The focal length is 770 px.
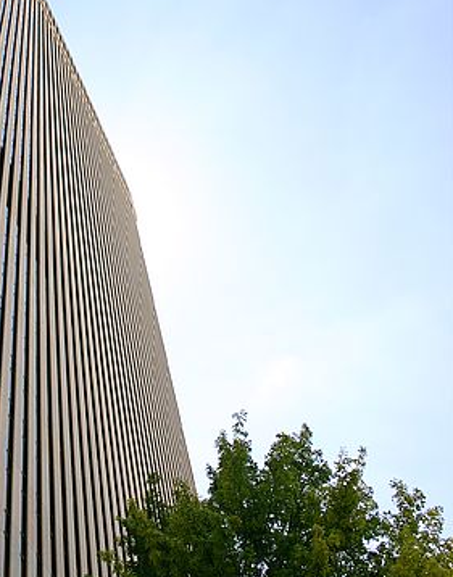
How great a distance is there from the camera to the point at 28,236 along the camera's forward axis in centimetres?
4030

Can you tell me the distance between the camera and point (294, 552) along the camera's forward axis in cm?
1140

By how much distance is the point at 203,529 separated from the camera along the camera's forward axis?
12415mm

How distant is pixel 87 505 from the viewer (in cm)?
3897

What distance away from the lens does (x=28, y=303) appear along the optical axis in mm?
37380

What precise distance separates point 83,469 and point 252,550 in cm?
2914

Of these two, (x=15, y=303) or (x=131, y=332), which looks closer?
(x=15, y=303)

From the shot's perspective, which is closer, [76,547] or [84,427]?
[76,547]

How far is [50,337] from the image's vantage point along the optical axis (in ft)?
131

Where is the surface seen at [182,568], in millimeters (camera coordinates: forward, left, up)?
(12087, 682, -4306)

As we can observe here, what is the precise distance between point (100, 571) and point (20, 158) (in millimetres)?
21935

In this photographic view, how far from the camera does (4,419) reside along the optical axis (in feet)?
96.0

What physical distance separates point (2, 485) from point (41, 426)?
21.5 ft

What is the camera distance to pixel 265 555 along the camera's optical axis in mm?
12082

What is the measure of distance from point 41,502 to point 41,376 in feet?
21.3

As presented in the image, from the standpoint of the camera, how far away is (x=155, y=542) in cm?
1292

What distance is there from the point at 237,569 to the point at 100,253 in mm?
50181

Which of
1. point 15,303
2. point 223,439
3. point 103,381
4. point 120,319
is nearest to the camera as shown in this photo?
point 223,439

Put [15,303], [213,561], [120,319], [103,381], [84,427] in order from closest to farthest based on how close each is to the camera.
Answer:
[213,561]
[15,303]
[84,427]
[103,381]
[120,319]

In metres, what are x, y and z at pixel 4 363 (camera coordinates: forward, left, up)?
(31.13, 9.06, -3.04)

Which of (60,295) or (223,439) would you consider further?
(60,295)

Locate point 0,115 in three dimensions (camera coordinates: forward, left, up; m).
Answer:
(39.68, 11.89, 9.13)

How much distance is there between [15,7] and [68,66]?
18.6 meters
